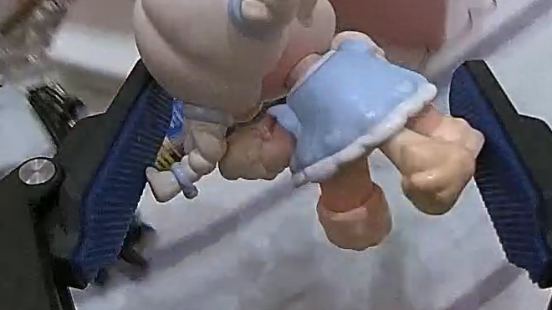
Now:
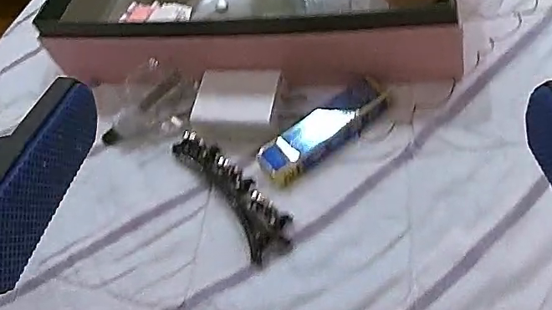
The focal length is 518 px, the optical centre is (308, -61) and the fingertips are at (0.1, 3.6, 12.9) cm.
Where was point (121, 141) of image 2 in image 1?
out of view
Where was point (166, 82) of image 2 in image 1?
[30, 1]
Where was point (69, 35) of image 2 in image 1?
out of view
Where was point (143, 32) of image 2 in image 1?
out of view
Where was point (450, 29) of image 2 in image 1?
out of view
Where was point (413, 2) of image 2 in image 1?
out of view
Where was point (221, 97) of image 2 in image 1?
[93, 30]
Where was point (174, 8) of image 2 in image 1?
out of view
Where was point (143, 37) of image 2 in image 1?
out of view
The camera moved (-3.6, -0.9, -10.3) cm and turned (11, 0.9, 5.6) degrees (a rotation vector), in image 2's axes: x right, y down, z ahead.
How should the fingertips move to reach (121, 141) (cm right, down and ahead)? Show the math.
Same point in image 1: out of view, so can't triangulate
Depth by eye ≈ 28.9 cm
Right of the camera ≈ -11.6 cm
Down from the camera ≈ 12.6 cm
From the fingertips = (right, down, depth) − fingertips = (-11.6, 12.6, 28.9) − (0.1, 3.6, 12.9) = (-11.7, 9.0, 16.0) cm
Is that point where the fingertips would close? no
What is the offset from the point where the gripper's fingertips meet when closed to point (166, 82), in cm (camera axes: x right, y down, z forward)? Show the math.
Same point in image 1: (30, 1)
Lens distortion: too large to triangulate
Depth by eye ≈ 28.8 cm
Right of the camera ≈ -8.3 cm
Down from the camera ≈ 8.4 cm
From the fingertips = (right, down, depth) − fingertips = (-8.3, 8.4, 28.8) − (0.1, 3.6, 12.9) = (-8.4, 4.8, 15.9) cm
Is that point where the fingertips would close? no
